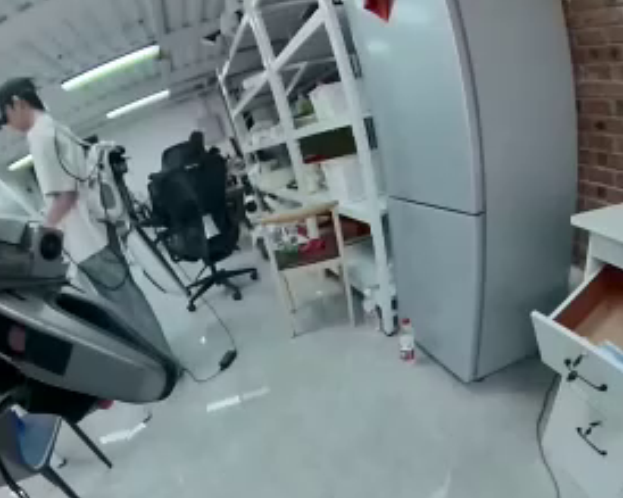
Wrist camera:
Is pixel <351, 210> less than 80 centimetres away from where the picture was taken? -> no
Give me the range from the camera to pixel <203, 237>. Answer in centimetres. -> approximately 283.7 centimetres
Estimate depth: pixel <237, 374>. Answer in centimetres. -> approximately 190.9 centimetres
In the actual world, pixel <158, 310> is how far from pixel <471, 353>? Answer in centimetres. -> approximately 275.3 centimetres
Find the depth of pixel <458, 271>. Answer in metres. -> approximately 1.391 metres
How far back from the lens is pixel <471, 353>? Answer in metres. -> approximately 1.415 metres
